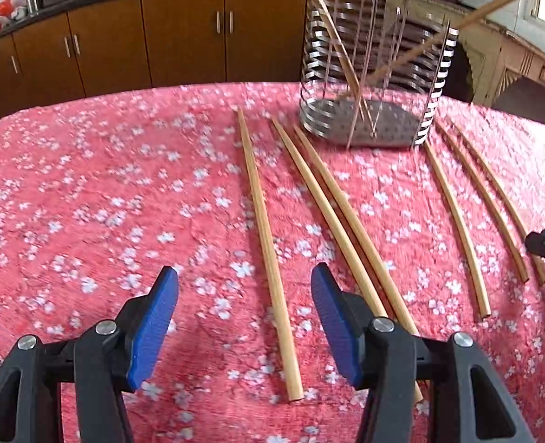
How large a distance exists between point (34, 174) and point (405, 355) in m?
0.300

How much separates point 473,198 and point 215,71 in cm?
128.9

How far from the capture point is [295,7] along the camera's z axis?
3.335 ft

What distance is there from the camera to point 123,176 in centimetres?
20.5

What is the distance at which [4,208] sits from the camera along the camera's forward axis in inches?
6.56

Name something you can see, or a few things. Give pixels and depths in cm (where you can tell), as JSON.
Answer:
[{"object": "red floral cloth", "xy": [61, 221], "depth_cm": 16.8}, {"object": "wire utensil holder", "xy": [377, 82]}, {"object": "single stick", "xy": [270, 258], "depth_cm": 16.3}]

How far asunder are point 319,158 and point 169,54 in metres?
1.227

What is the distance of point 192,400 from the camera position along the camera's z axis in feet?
0.365

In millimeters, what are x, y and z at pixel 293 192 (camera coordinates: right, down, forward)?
(15, -21, 207)

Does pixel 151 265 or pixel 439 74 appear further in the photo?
pixel 439 74

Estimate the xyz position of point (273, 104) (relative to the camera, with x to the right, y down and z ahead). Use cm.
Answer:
(0.2, -12.8, 29.5)

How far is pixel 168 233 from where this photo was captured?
6.82 inches

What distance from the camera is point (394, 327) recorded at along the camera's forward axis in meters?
0.078

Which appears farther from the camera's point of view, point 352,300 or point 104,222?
point 104,222

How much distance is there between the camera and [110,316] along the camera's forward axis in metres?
0.132

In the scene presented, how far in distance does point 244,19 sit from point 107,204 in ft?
3.994

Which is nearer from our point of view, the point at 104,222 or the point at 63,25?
the point at 104,222

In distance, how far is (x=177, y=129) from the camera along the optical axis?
0.830 ft
